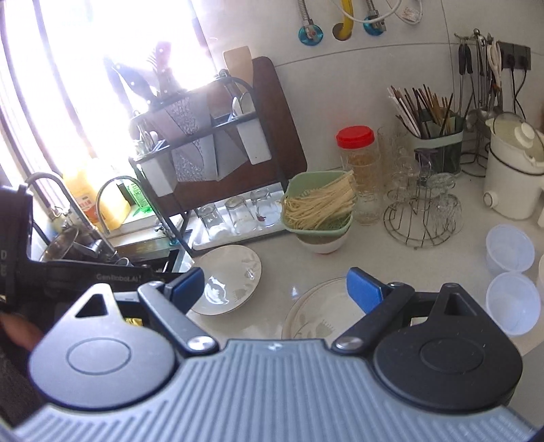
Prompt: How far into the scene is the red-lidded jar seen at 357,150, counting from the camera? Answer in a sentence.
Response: I'd say 53.0 centimeters.

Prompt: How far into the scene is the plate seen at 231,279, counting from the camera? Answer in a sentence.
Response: I'd say 52.4 centimeters.

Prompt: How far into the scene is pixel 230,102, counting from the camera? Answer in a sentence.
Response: I'd say 44.1 centimeters.

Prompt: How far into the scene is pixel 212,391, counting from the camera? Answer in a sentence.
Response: I'd say 3.9 centimeters.

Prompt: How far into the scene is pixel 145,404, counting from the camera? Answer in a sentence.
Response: I'd say 3.3 centimeters.

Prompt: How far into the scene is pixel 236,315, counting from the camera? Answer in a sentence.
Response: I'd say 44.9 centimeters.

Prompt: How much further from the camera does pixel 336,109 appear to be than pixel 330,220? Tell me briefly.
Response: Around 12.1 centimeters, I think.

